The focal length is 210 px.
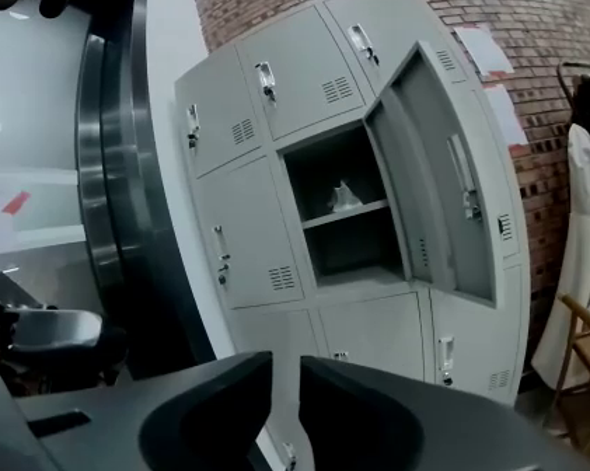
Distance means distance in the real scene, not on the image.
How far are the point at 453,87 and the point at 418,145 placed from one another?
12.3cm

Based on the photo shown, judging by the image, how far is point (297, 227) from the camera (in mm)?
572

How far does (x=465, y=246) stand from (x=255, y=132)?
583 millimetres

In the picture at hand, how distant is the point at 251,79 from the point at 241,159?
262 millimetres

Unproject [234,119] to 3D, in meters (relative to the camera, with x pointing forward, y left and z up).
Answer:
(0.606, 0.184, 0.362)

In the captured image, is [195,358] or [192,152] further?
[192,152]

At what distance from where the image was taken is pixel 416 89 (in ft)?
0.989

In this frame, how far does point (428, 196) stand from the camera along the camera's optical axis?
35.1 cm

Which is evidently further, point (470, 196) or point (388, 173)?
point (388, 173)

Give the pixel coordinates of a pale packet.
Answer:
[341, 195]

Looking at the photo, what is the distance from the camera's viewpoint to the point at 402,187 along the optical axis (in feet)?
1.453

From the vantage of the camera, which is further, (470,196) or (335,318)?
(335,318)

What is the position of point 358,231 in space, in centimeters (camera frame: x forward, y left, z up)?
(89.0, -27.0, 1.7)

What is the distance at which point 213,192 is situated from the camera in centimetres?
65.1

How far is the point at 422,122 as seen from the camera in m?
0.325

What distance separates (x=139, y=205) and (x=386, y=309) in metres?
0.746

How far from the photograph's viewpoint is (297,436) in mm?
638

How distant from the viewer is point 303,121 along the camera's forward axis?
541mm
